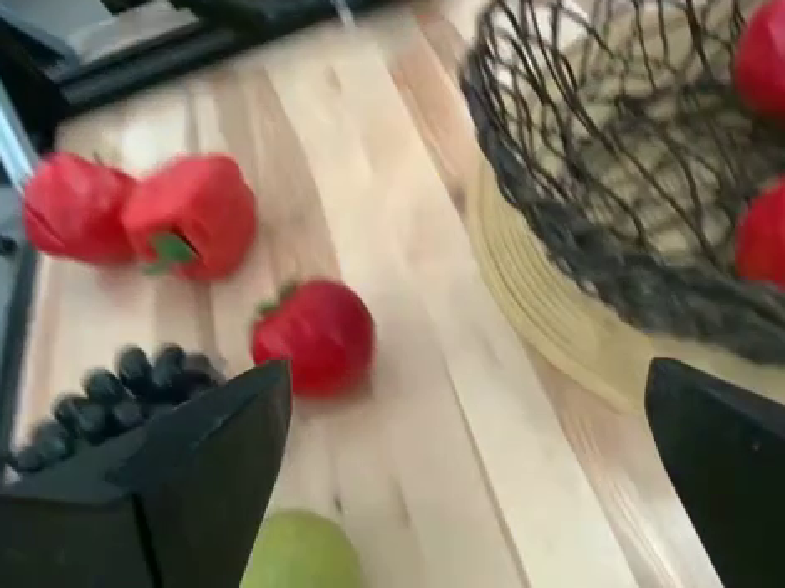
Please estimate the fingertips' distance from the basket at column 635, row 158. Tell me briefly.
Around 30.3 centimeters, I'd say.
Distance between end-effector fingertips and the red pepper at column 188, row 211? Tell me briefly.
28.5 centimeters away.
